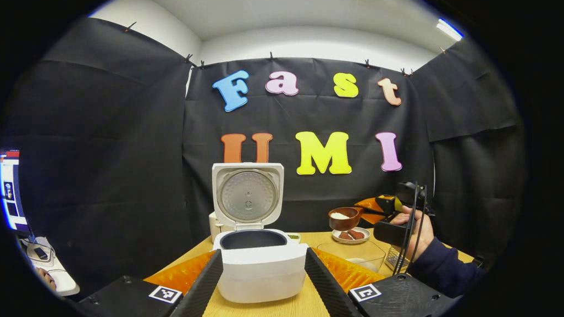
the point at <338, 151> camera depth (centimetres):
103
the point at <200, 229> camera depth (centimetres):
95
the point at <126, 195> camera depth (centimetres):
58
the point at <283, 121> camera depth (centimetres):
105
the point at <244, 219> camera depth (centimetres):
56
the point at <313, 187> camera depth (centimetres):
100
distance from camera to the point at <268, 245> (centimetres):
52
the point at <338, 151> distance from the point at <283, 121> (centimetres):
39
